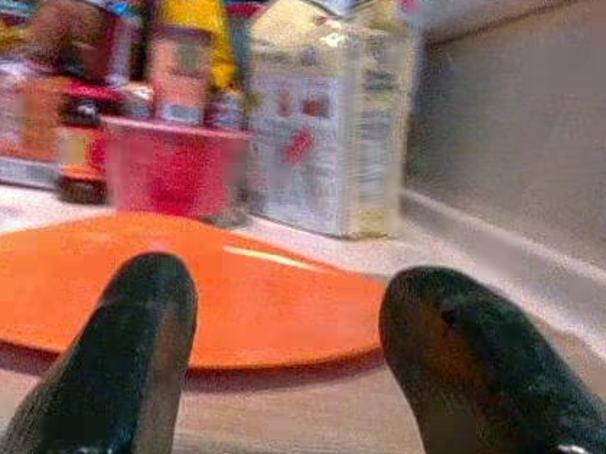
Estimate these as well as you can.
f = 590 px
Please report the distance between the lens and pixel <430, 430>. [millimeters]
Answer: Estimated at 88 mm.
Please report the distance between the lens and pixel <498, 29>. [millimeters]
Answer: Estimated at 516 mm.
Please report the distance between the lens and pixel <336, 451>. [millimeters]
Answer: Estimated at 177 mm.
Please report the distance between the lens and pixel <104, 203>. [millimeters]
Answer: Estimated at 536 mm.
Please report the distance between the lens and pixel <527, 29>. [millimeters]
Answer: Estimated at 467 mm.
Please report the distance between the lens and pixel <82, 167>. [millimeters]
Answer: Estimated at 519 mm.
